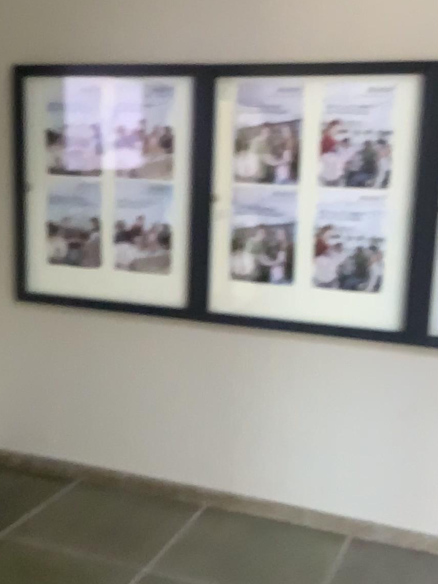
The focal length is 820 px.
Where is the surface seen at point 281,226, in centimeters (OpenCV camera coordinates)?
(27, -28, 356)

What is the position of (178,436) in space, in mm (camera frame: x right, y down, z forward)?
(-191, 683, 3883)

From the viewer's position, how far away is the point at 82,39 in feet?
12.3

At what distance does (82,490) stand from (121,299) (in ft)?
3.04

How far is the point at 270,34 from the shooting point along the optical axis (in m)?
3.45

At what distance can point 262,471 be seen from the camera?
3760mm

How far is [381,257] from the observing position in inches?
135

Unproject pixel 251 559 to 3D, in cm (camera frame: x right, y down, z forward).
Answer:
(13, 108, 333)

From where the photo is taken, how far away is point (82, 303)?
3950 millimetres

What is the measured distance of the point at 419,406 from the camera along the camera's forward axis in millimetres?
3463

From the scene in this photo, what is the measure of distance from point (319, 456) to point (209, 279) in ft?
3.02

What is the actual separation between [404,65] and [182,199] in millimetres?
1101

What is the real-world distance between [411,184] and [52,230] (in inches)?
67.7

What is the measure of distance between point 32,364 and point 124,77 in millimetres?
1486

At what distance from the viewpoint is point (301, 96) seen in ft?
11.2

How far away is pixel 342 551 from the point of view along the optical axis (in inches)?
135

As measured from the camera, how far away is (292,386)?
3650 mm
